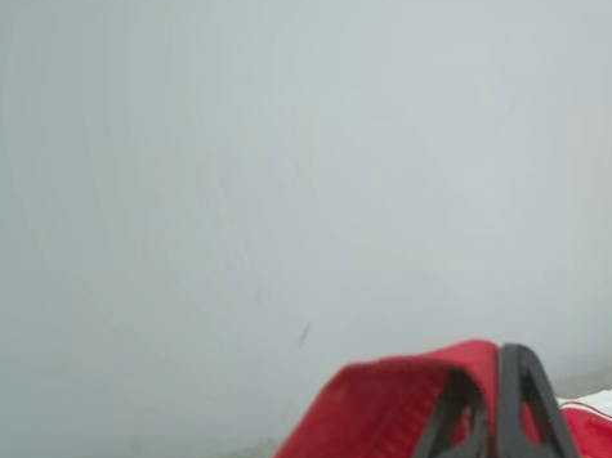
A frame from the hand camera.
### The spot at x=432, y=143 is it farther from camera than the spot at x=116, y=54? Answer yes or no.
yes

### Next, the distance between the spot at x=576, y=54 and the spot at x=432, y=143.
approx. 15 centimetres

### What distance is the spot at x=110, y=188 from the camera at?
approx. 44 centimetres

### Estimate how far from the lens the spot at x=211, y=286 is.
approx. 47 centimetres

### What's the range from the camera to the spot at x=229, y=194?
approx. 46 centimetres

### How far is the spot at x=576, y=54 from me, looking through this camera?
approx. 51 centimetres

